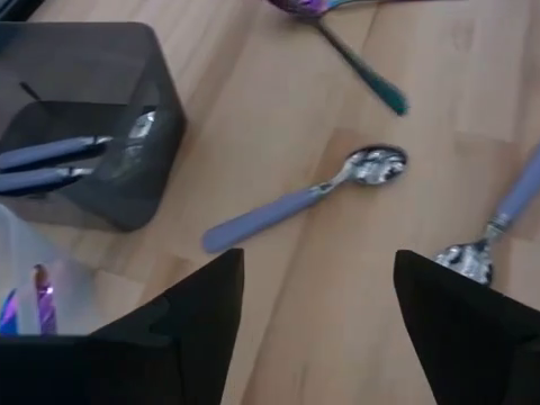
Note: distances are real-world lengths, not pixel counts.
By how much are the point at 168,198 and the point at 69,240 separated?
0.083 m

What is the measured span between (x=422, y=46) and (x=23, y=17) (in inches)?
17.53

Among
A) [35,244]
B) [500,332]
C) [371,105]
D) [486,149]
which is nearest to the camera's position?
[500,332]

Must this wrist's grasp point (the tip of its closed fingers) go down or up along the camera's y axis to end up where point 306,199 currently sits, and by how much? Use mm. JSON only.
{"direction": "up", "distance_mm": 22}

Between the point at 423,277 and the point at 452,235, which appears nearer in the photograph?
the point at 423,277

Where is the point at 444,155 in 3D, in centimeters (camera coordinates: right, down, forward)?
(13.4, -3.6, 27.2)

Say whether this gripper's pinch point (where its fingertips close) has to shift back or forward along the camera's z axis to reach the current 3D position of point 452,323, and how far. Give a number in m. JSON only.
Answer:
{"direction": "back", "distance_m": 0.036}

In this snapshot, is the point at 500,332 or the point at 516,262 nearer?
the point at 500,332

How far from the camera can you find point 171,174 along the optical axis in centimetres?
30.5

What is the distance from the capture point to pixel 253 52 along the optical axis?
1.167 feet

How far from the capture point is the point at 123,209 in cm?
25.7

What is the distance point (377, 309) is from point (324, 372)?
5.1cm

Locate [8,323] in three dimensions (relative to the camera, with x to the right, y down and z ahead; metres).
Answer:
(-0.176, 0.081, 0.253)

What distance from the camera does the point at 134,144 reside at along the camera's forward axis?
251 mm

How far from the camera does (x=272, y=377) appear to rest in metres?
0.224

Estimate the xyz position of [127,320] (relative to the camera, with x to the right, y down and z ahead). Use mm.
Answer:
(-25, 21, 65)

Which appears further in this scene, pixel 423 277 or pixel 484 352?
pixel 423 277

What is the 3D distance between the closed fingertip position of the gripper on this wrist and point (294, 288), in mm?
143

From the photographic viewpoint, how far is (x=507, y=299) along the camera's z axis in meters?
0.070

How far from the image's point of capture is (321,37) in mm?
350

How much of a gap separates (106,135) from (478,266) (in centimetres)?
31.5

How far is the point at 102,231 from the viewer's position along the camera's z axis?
29.2 centimetres

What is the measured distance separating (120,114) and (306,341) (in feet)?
0.845

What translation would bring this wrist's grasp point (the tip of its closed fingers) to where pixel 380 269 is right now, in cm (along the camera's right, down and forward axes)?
(5.8, 2.5, 13.3)

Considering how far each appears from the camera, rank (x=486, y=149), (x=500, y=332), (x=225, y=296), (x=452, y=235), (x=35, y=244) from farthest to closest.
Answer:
(x=486, y=149), (x=452, y=235), (x=35, y=244), (x=225, y=296), (x=500, y=332)

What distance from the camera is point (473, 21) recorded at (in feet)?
1.077

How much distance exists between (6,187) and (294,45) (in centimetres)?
28.2
